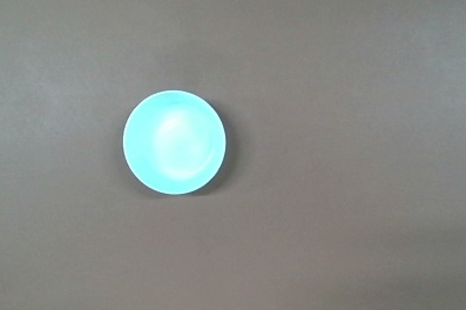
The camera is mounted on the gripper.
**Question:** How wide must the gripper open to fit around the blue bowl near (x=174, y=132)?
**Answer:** 11.9 cm

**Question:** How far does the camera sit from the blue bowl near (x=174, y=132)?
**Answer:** 56.5 cm

